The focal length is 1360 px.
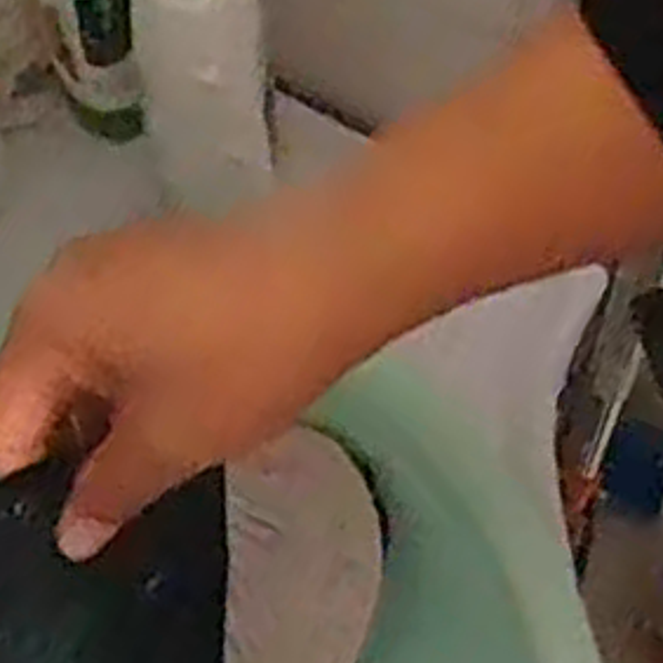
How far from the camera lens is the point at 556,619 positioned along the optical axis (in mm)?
425

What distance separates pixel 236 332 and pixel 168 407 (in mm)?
26

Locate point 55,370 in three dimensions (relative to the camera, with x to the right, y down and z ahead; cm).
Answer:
(-7.0, 1.0, 34.2)

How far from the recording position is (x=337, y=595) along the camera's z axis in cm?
50.9

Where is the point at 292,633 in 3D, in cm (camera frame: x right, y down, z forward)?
(-1.5, 11.1, 50.9)

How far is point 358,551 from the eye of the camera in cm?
50.8

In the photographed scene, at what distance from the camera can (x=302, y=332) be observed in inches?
13.16

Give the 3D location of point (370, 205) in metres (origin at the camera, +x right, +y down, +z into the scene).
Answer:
(0.010, -0.032, 0.345)

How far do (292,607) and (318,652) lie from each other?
0.018 meters

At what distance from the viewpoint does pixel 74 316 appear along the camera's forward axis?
13.34 inches

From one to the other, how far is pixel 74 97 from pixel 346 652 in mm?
265

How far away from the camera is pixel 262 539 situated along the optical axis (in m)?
0.508

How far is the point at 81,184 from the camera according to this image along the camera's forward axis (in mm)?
699

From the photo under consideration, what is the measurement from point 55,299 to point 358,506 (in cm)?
19.4

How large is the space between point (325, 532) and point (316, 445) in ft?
0.106

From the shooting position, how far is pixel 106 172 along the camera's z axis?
697 millimetres

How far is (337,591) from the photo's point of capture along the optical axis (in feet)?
1.670
